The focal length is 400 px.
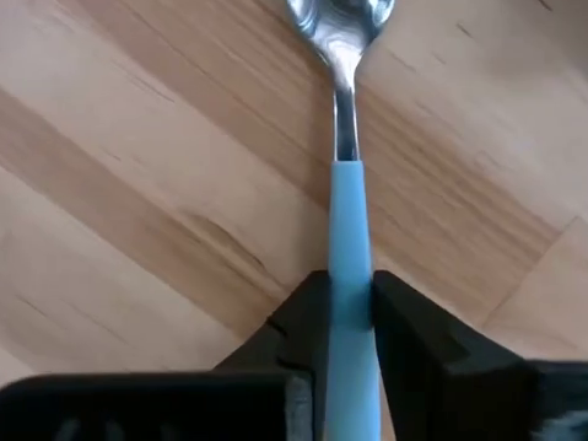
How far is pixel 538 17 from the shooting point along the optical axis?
4.21 inches

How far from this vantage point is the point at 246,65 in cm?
11.0

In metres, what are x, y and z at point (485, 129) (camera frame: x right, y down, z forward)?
(0.055, -0.026, 0.111)

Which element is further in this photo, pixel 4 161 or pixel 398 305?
pixel 4 161

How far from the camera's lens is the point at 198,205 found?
115 millimetres

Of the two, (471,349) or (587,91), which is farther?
(587,91)

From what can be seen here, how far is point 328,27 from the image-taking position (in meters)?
0.11

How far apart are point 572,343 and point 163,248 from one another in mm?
129

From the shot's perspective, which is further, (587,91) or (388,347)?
(587,91)

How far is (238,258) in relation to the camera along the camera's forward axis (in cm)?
11.7

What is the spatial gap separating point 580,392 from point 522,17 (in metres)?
0.11

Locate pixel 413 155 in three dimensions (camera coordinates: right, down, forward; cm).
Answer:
(3.4, -1.9, 11.3)

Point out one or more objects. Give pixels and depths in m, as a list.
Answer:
- blue-handled spoon (344, 146): 0.109 m

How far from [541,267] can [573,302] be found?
1.6 centimetres

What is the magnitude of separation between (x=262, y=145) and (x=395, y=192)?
0.04 metres

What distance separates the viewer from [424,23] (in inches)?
4.24

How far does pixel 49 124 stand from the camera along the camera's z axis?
11.2 centimetres

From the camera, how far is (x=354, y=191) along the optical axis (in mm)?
105
